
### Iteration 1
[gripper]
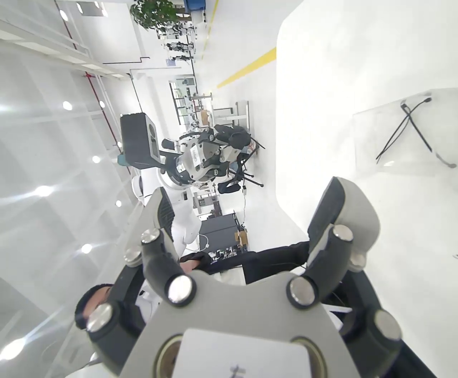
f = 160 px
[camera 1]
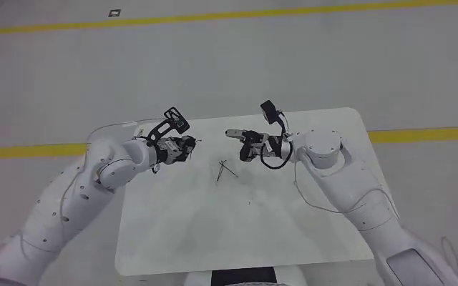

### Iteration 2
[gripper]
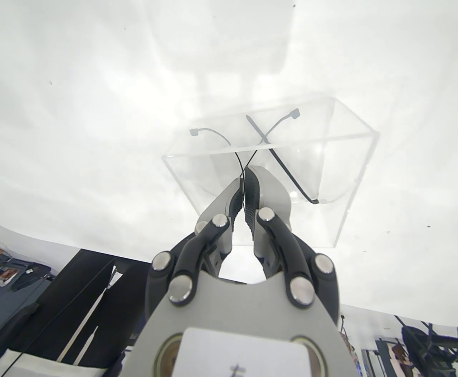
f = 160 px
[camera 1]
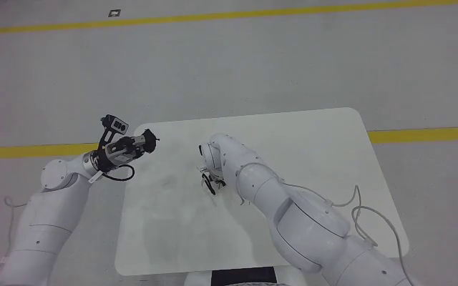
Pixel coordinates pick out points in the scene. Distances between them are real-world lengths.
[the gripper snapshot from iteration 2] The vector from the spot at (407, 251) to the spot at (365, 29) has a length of 23.7 centimeters.
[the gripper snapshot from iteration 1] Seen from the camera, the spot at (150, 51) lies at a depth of 540.0 centimeters.
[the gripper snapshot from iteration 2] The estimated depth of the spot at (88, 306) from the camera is 52.8 centimeters.
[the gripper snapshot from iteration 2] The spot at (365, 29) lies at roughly 7.0 centimeters from the camera.
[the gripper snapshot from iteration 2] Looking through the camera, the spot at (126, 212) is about 19.4 centimeters away.
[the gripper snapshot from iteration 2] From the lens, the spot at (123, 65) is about 8.9 centimeters away.
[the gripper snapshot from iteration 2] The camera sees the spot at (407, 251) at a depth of 18.6 centimeters.
